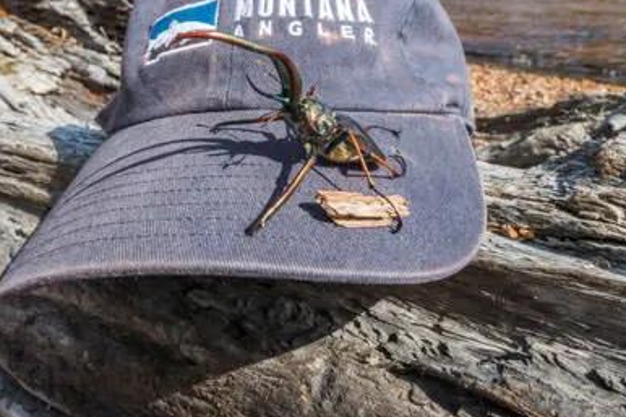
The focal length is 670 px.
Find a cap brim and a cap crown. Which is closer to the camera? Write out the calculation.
Cap brim: pixel (231, 184), depth ≈ 28.1 cm
Cap crown: pixel (292, 17), depth ≈ 32.0 cm
Compare the depths: 28.1 < 32.0
Answer: cap brim
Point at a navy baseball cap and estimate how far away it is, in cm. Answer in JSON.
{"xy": [247, 167], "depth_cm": 28.7}
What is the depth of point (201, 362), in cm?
29.0
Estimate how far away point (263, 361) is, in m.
0.29
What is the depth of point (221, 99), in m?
0.31
